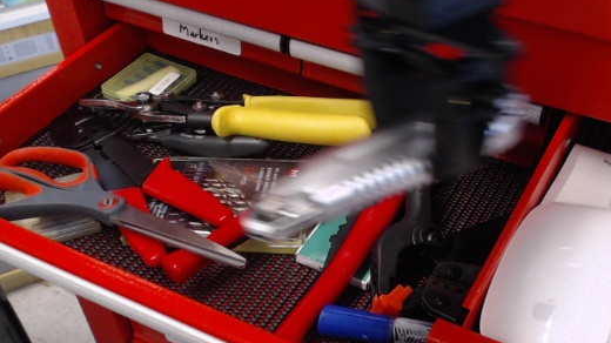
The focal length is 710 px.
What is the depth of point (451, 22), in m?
0.27
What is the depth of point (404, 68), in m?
0.30
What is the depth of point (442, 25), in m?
0.27
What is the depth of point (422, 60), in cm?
28.5
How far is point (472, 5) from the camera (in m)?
0.27
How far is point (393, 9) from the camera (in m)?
0.27
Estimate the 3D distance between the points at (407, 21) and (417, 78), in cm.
2.7
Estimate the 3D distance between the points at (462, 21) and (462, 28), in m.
0.006
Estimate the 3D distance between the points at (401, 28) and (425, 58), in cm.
2.0
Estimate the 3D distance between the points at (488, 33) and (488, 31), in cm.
0.2
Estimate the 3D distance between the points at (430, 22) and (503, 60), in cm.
3.5
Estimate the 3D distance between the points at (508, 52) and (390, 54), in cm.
6.9
